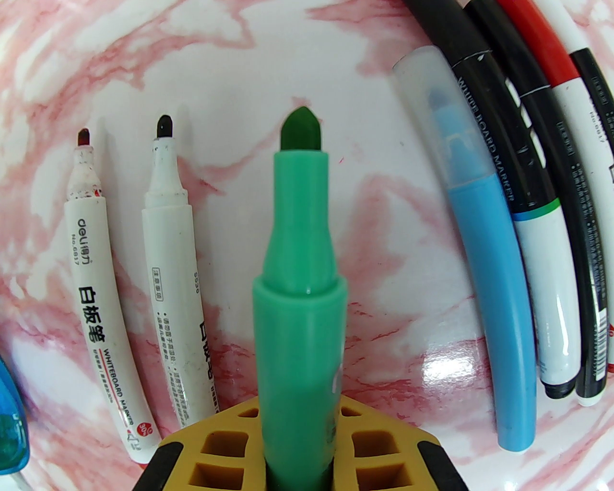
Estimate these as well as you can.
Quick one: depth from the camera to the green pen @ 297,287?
44 mm.

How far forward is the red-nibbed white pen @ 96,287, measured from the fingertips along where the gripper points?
13 mm.

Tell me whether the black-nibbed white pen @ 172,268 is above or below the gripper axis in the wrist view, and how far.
Up 40 mm.

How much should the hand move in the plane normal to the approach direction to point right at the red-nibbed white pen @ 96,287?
Left 58 mm and up 32 mm.

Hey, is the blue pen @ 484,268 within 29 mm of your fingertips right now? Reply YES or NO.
NO.

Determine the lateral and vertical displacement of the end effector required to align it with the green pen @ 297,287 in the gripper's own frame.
Right 4 mm and up 58 mm.

